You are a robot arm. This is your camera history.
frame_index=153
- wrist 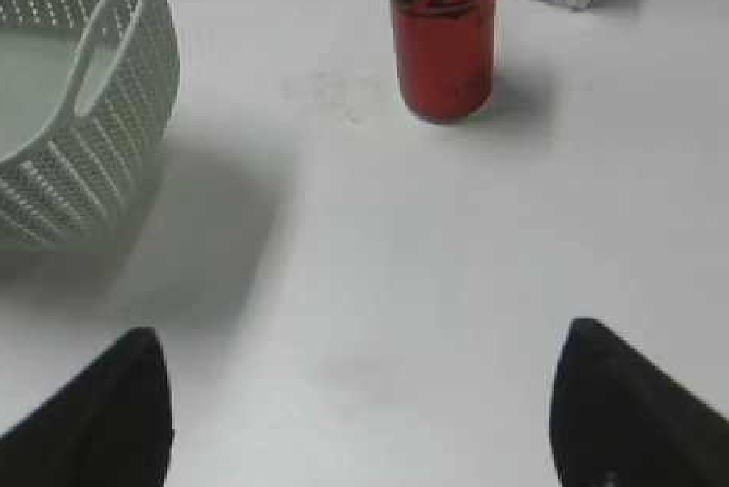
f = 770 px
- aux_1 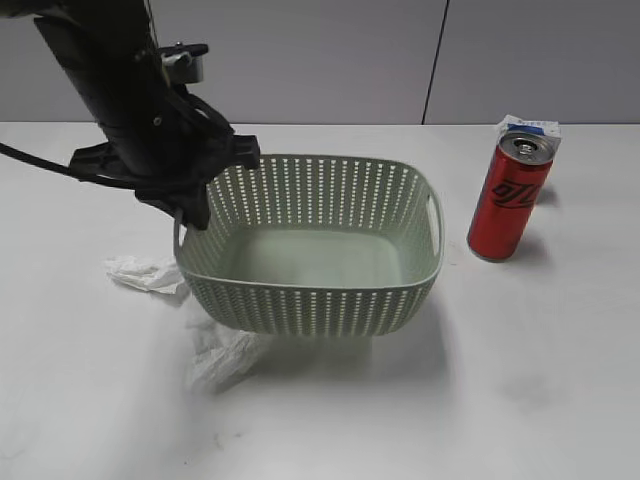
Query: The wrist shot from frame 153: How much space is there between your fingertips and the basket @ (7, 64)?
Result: About 391 mm
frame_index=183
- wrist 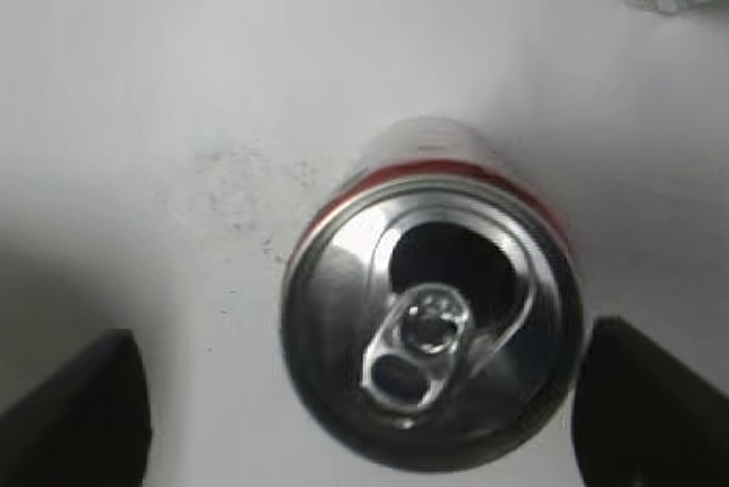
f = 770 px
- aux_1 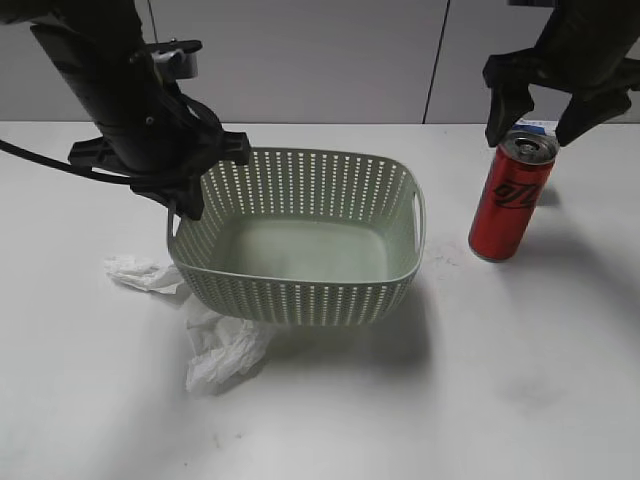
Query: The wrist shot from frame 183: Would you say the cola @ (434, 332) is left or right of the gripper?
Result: Right
